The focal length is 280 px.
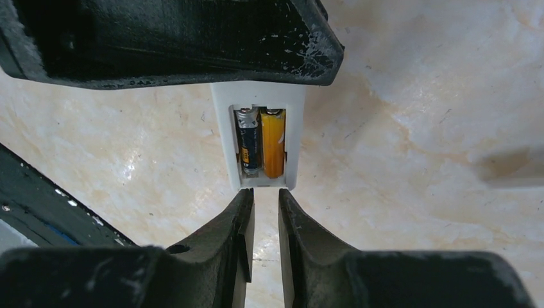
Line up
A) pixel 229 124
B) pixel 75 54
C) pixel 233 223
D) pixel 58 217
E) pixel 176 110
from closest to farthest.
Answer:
1. pixel 75 54
2. pixel 233 223
3. pixel 229 124
4. pixel 176 110
5. pixel 58 217

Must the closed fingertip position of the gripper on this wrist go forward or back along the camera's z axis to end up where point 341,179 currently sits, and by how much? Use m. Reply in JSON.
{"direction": "forward", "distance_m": 0.034}

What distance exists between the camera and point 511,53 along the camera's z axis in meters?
0.128

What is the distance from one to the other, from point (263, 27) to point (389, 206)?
149 mm

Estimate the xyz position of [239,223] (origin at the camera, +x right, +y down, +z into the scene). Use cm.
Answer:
(-1.2, 2.4, 10.0)

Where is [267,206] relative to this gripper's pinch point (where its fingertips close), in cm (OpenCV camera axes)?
(0.1, 1.8, 6.3)

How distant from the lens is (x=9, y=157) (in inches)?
11.13

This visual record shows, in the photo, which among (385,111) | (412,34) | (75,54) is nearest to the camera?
(75,54)

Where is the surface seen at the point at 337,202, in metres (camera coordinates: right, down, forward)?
(0.045, 0.032, 0.192)

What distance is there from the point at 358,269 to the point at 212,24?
69 millimetres

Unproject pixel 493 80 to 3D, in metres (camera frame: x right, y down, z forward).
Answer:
(0.109, -0.037, 0.135)

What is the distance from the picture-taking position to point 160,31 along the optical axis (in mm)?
73

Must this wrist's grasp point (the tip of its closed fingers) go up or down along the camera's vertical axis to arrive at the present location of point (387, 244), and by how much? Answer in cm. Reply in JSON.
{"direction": "down", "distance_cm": 4.3}

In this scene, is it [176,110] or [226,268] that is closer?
[226,268]

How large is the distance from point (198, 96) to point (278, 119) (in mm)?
94

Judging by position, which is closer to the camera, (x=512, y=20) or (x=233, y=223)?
(x=233, y=223)

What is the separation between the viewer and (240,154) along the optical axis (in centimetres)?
13.2

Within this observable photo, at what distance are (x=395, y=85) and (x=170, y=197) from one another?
19.4 centimetres

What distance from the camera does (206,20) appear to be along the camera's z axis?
0.073 metres

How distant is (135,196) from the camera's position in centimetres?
25.3

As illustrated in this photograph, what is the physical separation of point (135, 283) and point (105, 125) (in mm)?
231

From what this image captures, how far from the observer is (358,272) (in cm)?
3.4

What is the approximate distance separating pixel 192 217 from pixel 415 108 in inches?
7.55

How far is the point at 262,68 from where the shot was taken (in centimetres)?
8.3

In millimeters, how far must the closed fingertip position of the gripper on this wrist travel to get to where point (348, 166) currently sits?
62

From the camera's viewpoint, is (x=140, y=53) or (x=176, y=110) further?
(x=176, y=110)

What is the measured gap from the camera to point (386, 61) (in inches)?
5.72
